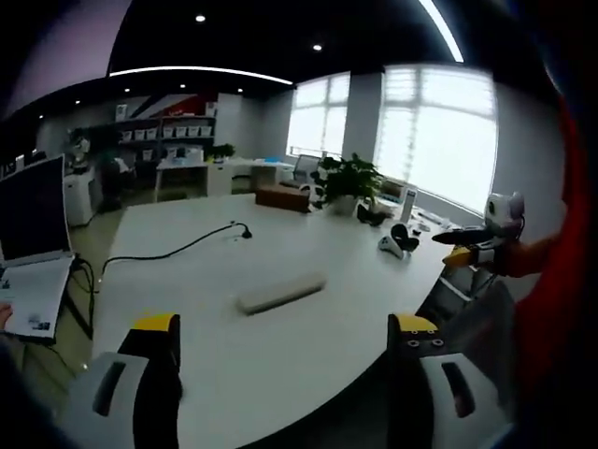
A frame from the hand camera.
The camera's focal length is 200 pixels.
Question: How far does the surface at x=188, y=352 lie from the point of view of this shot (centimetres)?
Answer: 27.7 centimetres

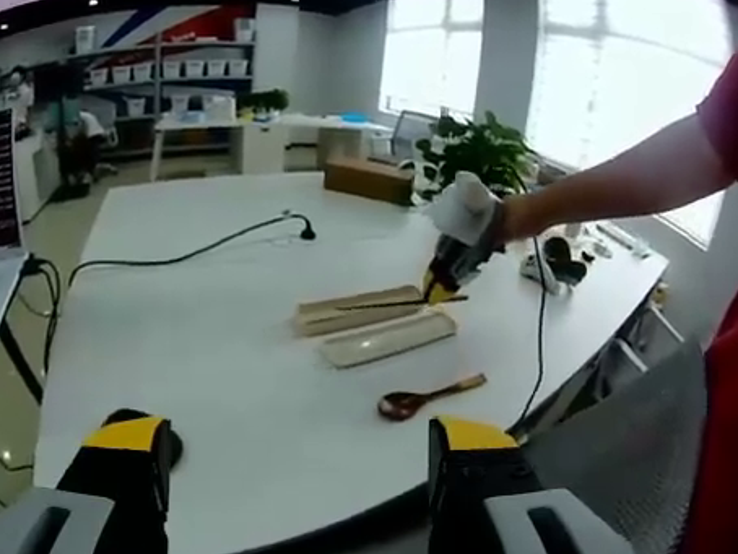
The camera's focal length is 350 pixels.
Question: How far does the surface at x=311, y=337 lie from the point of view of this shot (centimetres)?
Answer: 51.1 centimetres

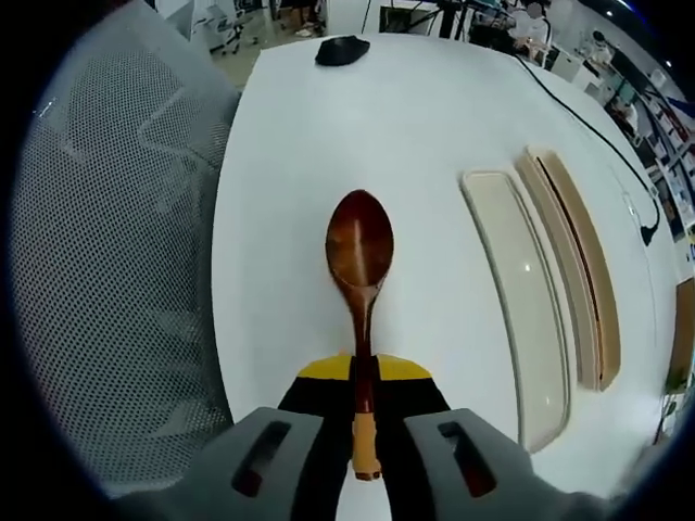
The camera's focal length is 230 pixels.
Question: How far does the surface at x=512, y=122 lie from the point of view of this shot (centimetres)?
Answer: 20.4 centimetres

